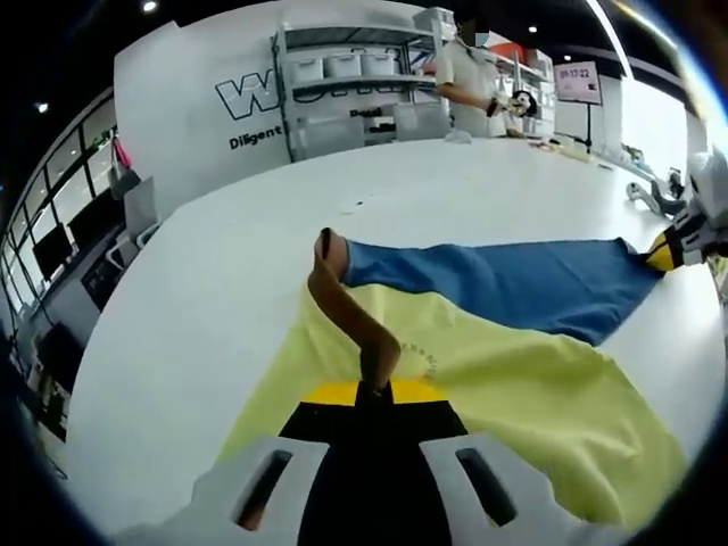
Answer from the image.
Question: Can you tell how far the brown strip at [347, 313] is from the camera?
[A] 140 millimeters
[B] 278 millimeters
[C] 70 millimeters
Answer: A

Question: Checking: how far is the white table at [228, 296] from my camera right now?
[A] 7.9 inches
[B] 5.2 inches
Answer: A

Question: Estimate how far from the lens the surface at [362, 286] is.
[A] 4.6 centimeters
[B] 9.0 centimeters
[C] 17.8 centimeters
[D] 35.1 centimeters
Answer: C

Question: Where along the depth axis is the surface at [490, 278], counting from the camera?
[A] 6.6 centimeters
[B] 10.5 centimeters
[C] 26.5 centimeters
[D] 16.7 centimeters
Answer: D

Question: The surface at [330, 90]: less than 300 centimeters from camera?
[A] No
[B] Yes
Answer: B

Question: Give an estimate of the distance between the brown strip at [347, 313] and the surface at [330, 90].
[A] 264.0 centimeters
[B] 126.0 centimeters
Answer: A

